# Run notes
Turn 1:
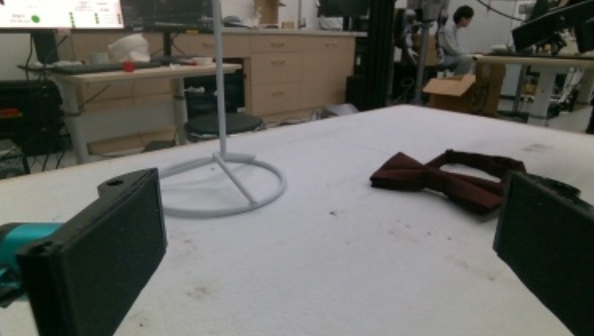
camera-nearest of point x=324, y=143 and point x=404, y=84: point x=324, y=143
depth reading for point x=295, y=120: 128 in
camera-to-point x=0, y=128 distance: 85 in
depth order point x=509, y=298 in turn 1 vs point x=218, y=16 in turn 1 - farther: point x=218, y=16 in turn 1
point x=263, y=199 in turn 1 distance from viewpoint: 12 in
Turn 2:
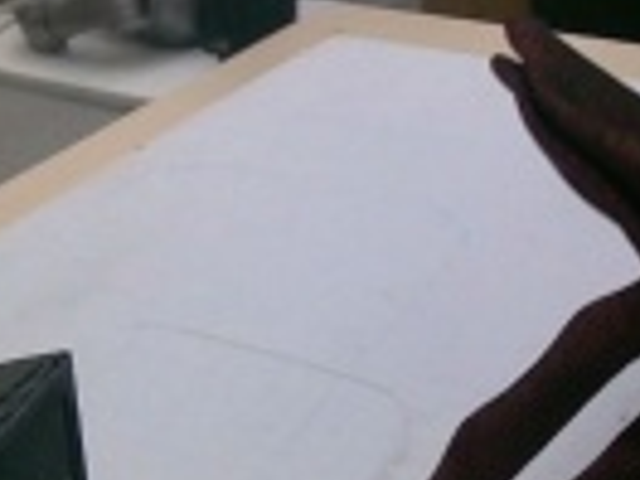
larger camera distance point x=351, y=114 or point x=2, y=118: point x=2, y=118
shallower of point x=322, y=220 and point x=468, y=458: point x=468, y=458
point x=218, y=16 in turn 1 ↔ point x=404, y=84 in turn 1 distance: 144 in
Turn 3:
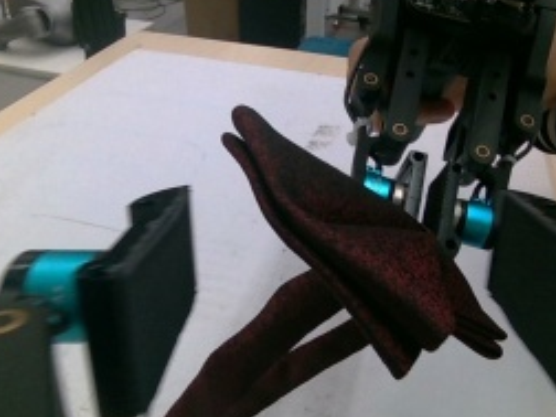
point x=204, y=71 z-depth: 23 in
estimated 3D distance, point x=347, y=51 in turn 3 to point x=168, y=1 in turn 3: 61 in
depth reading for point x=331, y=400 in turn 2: 15 in
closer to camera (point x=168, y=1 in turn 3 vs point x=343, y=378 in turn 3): point x=343, y=378 in turn 3
